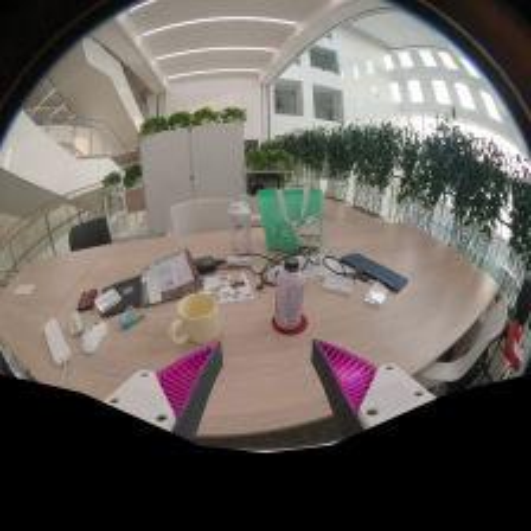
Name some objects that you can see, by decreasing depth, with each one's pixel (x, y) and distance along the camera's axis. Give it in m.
- green tote bag: [292, 219], 0.801 m
- dark blue keyboard: [356, 261], 0.759 m
- clear plastic bottle: [238, 212], 0.740 m
- white power strip: [314, 269], 0.726 m
- black power adapter: [207, 264], 0.718 m
- open magazine: [174, 276], 0.656 m
- sticker sheet: [224, 288], 0.640 m
- red round coaster: [302, 325], 0.489 m
- yellow mug: [197, 311], 0.487 m
- teal glue stick: [136, 316], 0.479 m
- clear plastic bottle: [290, 283], 0.424 m

